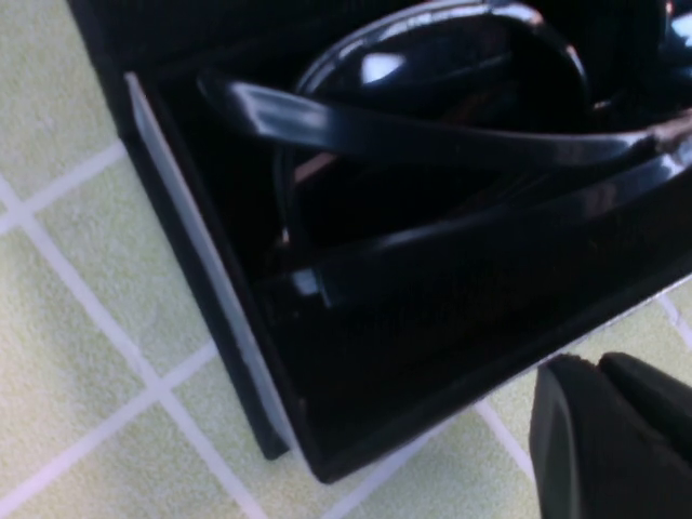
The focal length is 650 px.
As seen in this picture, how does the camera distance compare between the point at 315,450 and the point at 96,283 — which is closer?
the point at 315,450

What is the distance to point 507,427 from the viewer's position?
0.448 feet

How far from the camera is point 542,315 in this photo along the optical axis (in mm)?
104

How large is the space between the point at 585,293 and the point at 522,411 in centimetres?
4.1

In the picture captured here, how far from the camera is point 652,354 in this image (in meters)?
0.146

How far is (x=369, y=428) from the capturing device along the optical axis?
9.5cm

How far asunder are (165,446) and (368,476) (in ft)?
0.129

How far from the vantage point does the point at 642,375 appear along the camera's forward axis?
0.103 m

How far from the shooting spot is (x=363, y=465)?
9.5cm

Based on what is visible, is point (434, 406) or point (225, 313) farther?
point (225, 313)

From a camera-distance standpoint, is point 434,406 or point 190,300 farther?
point 190,300

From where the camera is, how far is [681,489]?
73mm

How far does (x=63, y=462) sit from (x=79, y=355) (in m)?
0.019

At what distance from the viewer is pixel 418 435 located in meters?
0.097

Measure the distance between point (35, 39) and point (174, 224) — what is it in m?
0.043

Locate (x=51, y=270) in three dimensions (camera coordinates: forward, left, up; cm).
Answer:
(11.9, 5.3, 0.0)

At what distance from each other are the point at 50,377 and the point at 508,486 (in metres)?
0.092

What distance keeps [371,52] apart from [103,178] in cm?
5.5

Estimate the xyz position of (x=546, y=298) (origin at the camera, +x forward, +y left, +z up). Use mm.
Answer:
(105, -33, -5)

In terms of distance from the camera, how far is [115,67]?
0.120 m

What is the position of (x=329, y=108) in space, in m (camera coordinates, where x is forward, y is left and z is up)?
(0.089, 0.002, 0.022)
